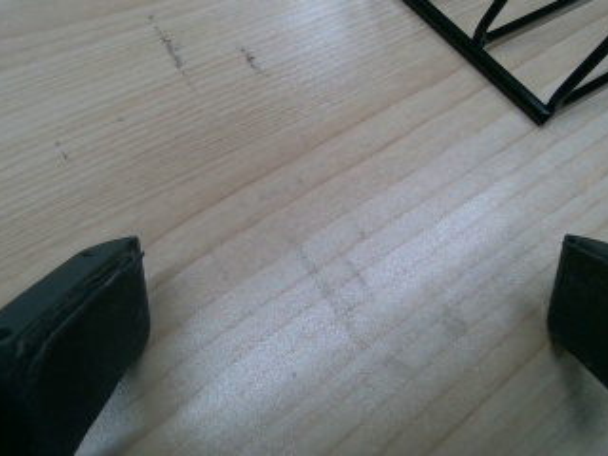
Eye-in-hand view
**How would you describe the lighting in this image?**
It is soft and rather dim, with a pale sheen reflecting off the surface.

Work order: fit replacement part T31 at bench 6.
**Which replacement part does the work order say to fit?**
The work order says to fit part T31.

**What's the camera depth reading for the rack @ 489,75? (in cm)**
13.3 centimeters.

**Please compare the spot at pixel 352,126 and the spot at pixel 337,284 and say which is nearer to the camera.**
The spot at pixel 337,284.

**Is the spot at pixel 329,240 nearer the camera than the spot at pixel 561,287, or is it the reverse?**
The spot at pixel 561,287.

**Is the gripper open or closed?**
Open, fingers wide apart

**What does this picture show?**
A scuffed, light wood-grain surface seen between two dark gripper fingers, with part of a black wire frame at the upper right.

